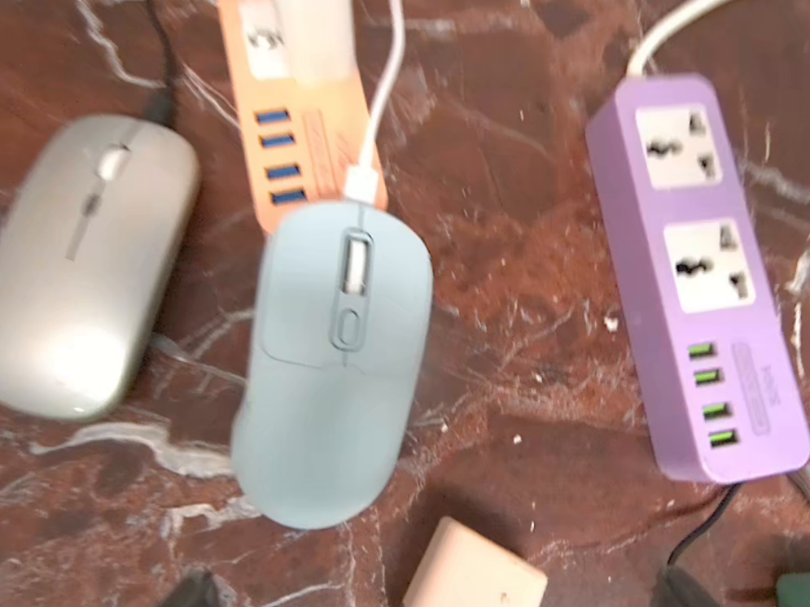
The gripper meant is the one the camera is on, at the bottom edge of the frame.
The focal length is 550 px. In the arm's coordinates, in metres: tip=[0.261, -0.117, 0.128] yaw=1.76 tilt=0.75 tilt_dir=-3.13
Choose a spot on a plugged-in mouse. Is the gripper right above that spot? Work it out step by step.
Plugged-in mouse: at (334, 360)
Spot straight below the gripper: (381, 516)
Offset right in the image ~ -0.020 m
Offset up in the image ~ 0.050 m
Image right, in the arm's axes = (cos(yaw), sin(yaw)) = (cos(1.76), sin(1.76)) = (-0.188, 0.982)
Image up, in the arm's axes = (-sin(yaw), cos(yaw)) = (-0.982, -0.188)
Move = offset right * image right + offset up * image up = -0.020 * (-0.188, 0.982) + 0.050 * (-0.982, -0.188) = (-0.045, -0.029) m
Target = tip + move = (0.261, -0.117) + (-0.045, -0.029) = (0.216, -0.146) m
Length of the move = sqrt((-0.045)**2 + (-0.029)**2) = 0.054 m
Lined up (within 0.02 m)? 0.054 >= 0.02, so no
